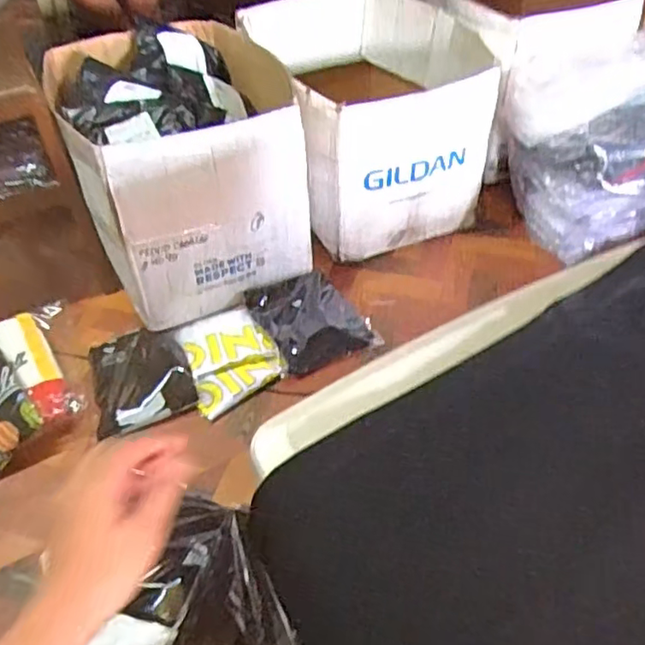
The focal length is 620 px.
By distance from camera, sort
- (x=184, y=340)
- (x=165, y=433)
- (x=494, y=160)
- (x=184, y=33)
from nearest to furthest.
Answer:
(x=165, y=433)
(x=184, y=340)
(x=184, y=33)
(x=494, y=160)

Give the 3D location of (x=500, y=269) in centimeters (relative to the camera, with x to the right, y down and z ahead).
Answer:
(45.6, -13.7, 157.9)

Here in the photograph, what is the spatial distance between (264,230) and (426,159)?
422 millimetres

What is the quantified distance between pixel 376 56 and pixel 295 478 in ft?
5.362

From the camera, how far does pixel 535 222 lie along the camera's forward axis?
1661 mm

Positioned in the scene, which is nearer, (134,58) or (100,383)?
(100,383)

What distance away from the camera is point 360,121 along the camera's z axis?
1.355 metres

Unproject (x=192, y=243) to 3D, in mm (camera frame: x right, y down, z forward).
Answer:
(-274, -167, 1304)

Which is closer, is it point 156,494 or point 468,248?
point 156,494

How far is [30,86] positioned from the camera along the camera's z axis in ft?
3.941

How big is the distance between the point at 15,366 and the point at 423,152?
1010 mm

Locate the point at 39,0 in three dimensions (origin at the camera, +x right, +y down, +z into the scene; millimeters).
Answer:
(-959, -1093, 2095)

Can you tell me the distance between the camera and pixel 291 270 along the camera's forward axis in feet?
4.797

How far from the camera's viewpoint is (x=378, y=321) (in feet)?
4.717

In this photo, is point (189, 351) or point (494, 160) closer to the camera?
point (189, 351)

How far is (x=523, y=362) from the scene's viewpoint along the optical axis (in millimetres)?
522

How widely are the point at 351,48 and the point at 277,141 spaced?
783 millimetres

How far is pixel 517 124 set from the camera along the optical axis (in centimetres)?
151.5

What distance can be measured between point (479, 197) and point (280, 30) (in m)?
0.745

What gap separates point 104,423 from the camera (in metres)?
1.278

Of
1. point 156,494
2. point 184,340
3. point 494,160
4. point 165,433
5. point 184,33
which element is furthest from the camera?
point 494,160

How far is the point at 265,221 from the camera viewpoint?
4.436 feet

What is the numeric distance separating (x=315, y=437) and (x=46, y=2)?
7.304 feet
